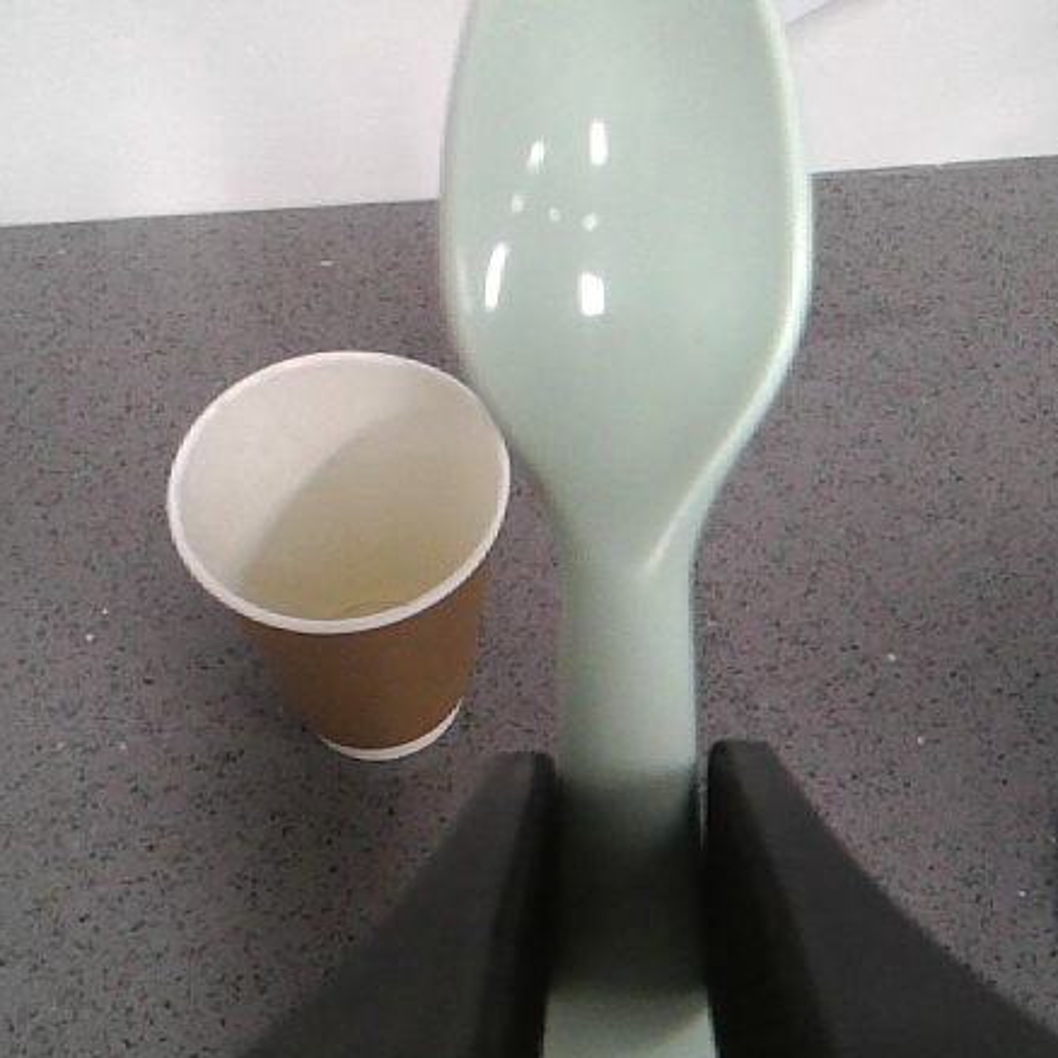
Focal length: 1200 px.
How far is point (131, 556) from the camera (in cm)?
43.6
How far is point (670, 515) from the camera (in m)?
0.116
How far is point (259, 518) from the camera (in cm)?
34.9
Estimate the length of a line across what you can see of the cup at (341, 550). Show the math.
Real size ≈ 8.1 cm
Opposite edges: (170, 516), (485, 579)
Size in pixels = √((485 − 170)² + (579 − 516)²) = 321 px
